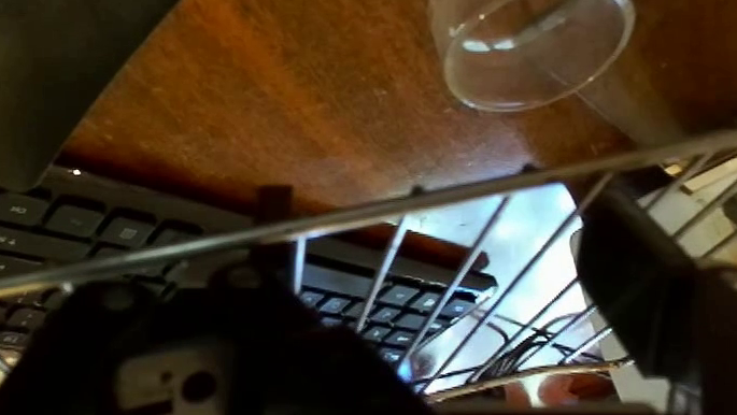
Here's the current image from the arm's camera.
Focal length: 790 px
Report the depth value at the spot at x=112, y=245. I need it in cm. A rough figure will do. Approx. 34 centimetres.
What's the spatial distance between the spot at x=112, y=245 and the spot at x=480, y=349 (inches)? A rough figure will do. Approx. 12 inches.
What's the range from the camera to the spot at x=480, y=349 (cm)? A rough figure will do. Approx. 58 centimetres.
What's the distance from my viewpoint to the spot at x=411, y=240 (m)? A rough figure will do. Approx. 0.44 metres.
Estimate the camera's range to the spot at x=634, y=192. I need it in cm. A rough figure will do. Approx. 41 centimetres.
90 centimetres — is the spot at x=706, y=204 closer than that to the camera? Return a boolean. True
